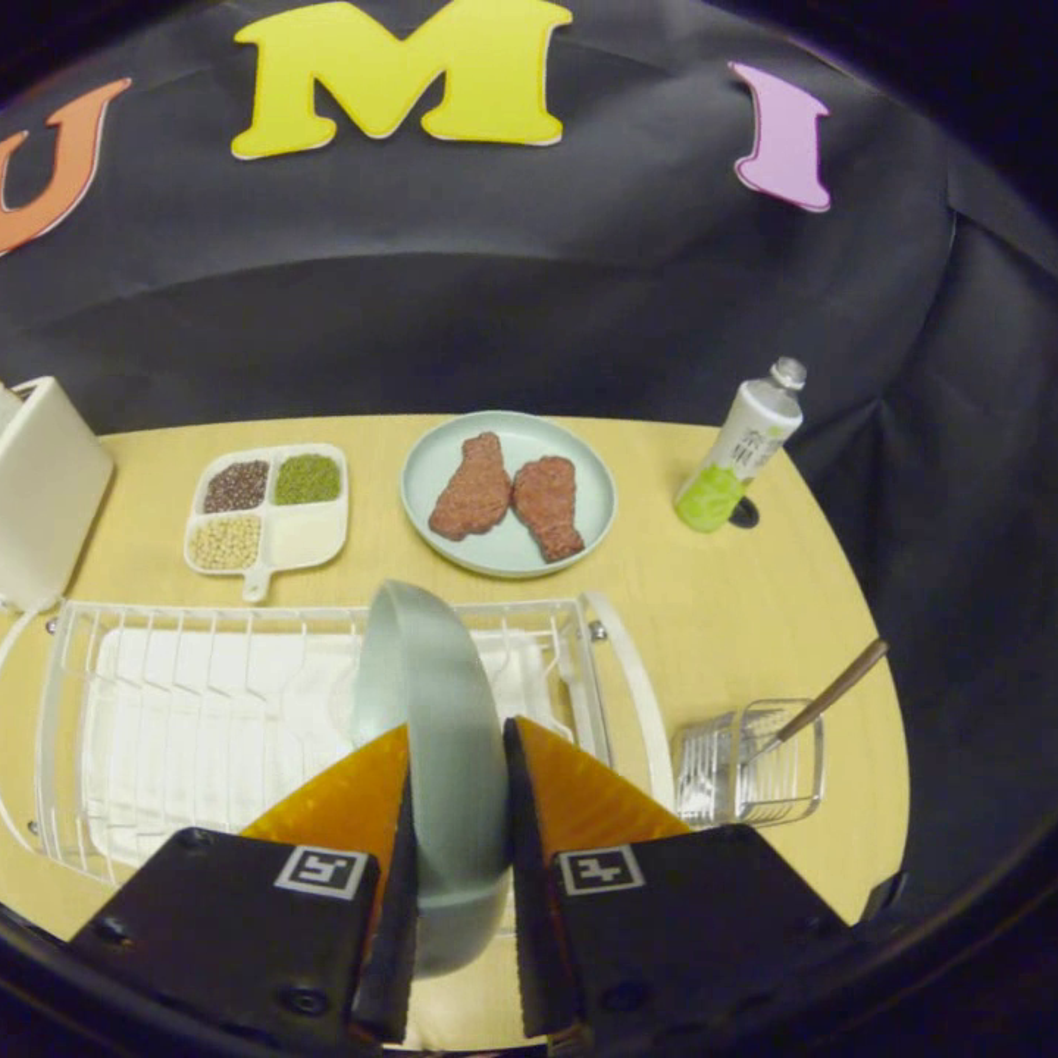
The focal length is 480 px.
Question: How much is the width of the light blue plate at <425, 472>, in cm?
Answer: My estimate is 21.5 centimeters.

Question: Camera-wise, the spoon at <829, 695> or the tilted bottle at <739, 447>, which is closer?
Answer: Closer: the spoon

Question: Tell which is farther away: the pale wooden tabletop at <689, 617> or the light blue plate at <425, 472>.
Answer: The light blue plate is further away.

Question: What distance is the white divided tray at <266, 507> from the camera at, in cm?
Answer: Roughly 43.1 centimeters from the viewpoint.

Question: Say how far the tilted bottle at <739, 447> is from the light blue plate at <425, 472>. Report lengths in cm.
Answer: The distance is about 30.7 centimeters.

